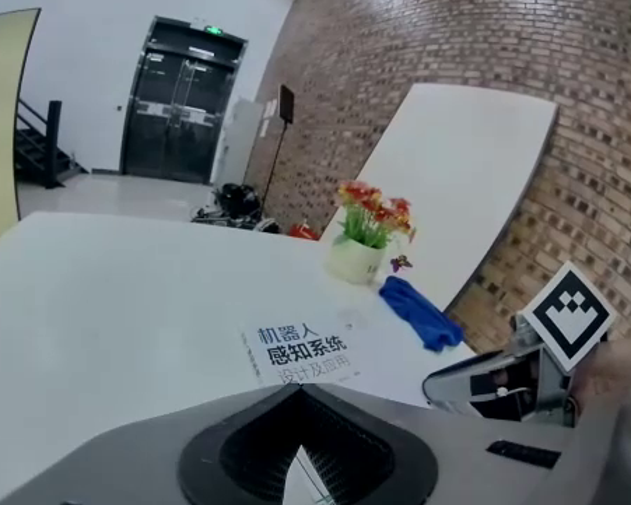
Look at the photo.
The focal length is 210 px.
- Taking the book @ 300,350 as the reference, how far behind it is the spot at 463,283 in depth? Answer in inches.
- roughly 21.5 inches
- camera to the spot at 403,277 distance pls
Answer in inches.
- roughly 37.6 inches
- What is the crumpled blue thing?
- a piece of cloth
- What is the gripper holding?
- nothing clearly visible
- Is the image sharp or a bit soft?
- a bit soft, with wide-angle distortion
